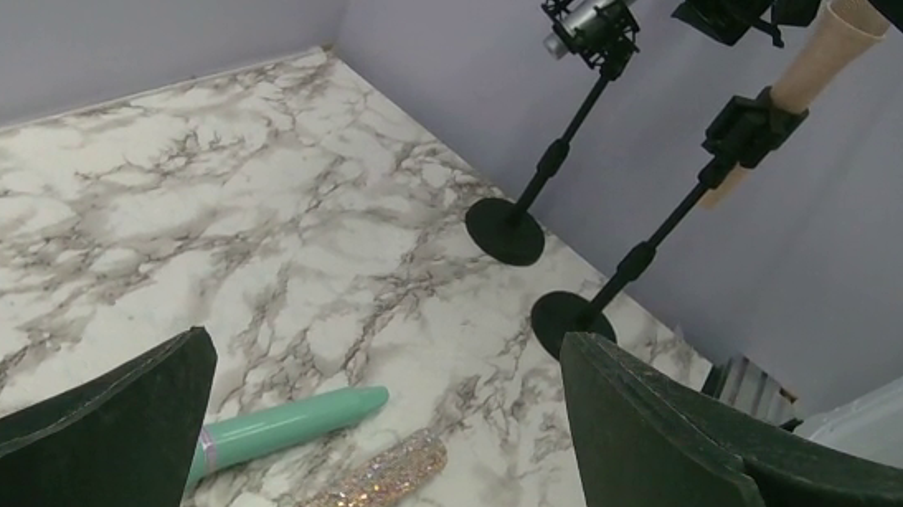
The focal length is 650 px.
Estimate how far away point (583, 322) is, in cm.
75.6
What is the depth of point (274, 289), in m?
0.632
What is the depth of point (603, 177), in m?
0.860
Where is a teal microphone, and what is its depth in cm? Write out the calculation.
Position in the image: (243, 438)
Endpoints: (275, 406), (291, 446)
Size in pixels = sqrt((291 - 275)**2 + (446 - 406)**2) = 43 px
Real size ~ 3.4 cm
Depth = focal length * real size / size in pixels = 650 * 3.4 / 43 = 51.4 cm
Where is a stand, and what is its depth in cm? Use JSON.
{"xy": [750, 129], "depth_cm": 53.5}
